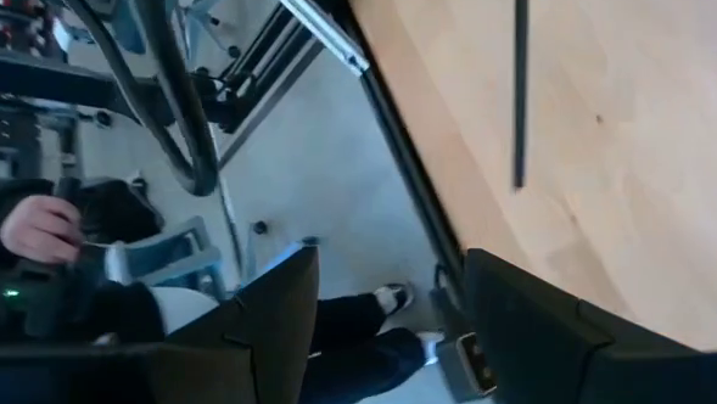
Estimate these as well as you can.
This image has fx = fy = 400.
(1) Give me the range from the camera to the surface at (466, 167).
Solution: Its depth is about 0.36 meters.
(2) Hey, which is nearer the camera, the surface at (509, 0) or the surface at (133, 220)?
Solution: The surface at (509, 0) is nearer.
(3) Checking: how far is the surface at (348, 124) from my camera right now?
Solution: That's 1.63 meters.
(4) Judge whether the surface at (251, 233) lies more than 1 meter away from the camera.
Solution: yes
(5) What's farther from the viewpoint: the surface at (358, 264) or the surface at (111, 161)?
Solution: I'd go with the surface at (111, 161).
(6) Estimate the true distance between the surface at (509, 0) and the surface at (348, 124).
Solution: Looks like 1.32 meters.
